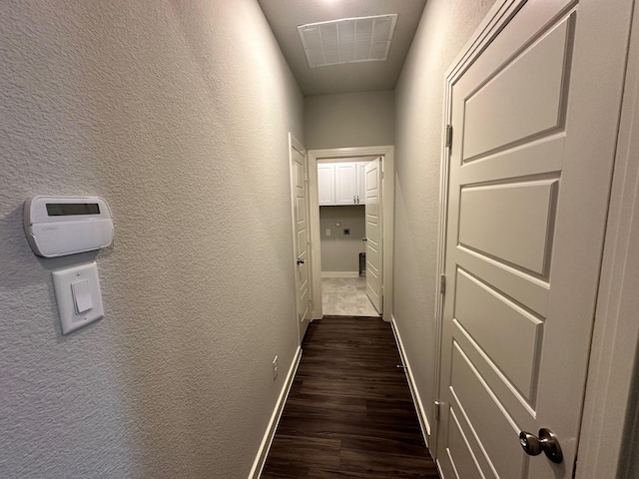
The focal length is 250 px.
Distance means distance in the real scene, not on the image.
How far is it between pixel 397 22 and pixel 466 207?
1.49m

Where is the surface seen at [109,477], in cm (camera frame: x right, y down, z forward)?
(-46, 53, 55)

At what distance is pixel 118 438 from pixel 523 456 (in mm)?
1051

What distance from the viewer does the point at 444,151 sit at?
123 cm

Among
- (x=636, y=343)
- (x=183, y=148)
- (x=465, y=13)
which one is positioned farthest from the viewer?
(x=465, y=13)

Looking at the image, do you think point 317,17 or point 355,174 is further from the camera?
point 355,174

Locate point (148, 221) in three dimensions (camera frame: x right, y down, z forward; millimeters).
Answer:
(-457, -49, 664)

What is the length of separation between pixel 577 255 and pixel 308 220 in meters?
2.60

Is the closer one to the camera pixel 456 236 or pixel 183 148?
pixel 183 148

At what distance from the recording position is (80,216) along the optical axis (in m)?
0.49

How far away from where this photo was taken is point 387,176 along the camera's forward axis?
2809 mm

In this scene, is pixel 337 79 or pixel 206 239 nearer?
pixel 206 239

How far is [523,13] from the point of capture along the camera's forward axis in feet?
2.20

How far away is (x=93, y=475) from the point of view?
0.52m

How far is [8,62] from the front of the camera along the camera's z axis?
391 millimetres

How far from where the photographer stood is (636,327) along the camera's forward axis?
15.7 inches

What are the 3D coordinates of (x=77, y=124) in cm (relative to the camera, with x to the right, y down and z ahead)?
(-48, -23, 49)

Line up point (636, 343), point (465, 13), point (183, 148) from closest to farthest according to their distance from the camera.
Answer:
point (636, 343) < point (183, 148) < point (465, 13)

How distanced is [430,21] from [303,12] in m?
0.78

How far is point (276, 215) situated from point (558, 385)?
1586 millimetres

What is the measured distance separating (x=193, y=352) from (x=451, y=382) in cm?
116

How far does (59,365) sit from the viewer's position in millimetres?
453

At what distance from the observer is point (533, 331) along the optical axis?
66 cm
